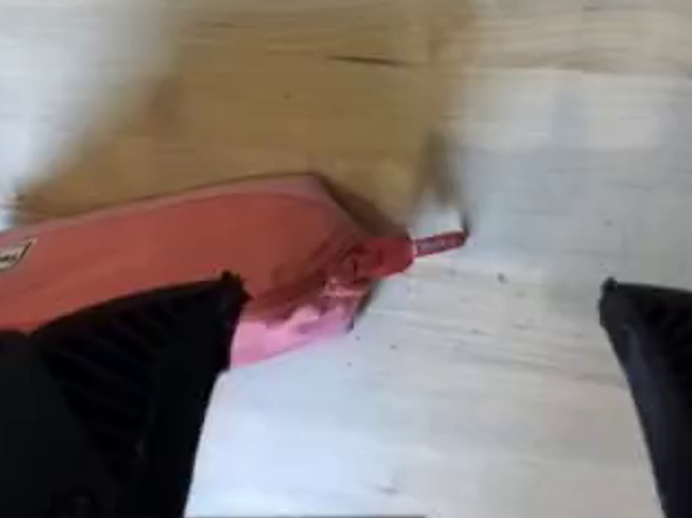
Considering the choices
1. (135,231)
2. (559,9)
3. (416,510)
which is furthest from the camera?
(416,510)

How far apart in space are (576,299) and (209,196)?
0.559 ft

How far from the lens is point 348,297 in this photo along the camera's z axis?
1.148 ft

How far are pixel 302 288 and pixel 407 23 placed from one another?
0.126 meters

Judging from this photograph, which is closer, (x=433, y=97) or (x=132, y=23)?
(x=433, y=97)

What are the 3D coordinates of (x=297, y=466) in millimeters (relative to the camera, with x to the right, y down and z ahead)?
(-25, 108, 429)

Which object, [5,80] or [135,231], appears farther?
[5,80]

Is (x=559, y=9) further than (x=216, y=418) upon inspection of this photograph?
No

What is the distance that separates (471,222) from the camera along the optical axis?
0.359m

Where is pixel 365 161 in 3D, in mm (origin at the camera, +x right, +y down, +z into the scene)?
(9, -45, 369)

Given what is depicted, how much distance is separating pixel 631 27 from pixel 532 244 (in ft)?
0.330

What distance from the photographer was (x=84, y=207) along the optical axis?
17.08 inches

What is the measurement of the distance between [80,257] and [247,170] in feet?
0.281

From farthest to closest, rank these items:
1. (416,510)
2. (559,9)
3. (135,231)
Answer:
(416,510)
(135,231)
(559,9)

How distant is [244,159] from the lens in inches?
15.41

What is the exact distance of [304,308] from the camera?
33.0 cm

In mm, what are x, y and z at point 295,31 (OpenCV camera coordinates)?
(-23, -103, 364)

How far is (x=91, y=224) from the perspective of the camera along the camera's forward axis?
1.258 feet

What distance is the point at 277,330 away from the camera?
34.3 centimetres

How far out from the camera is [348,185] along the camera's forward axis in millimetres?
376

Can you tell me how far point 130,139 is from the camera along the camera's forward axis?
1.350ft

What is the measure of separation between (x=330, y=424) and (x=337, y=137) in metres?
0.148

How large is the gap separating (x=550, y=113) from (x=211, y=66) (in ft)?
0.529
